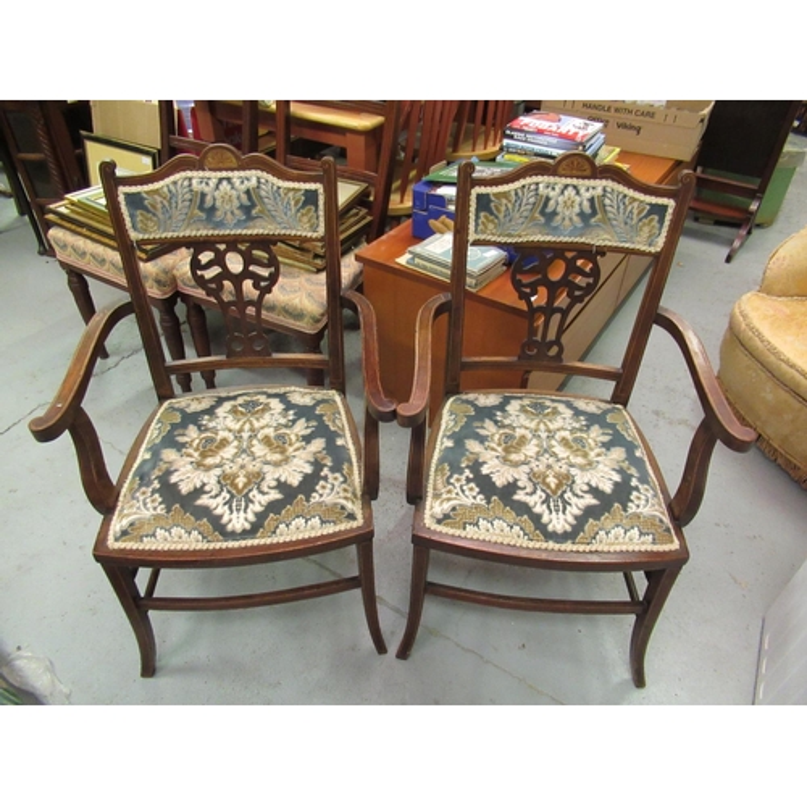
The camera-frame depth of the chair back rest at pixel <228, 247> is 1.5m.
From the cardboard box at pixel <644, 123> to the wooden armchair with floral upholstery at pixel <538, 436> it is 1.6m.
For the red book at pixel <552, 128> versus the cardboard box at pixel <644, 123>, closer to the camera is the red book.
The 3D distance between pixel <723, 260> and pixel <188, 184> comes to 2.2m.
